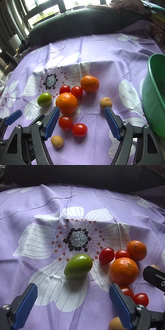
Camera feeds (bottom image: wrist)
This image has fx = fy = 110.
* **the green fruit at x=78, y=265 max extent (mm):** 46
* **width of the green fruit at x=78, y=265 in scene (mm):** 32
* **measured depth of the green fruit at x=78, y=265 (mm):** 157
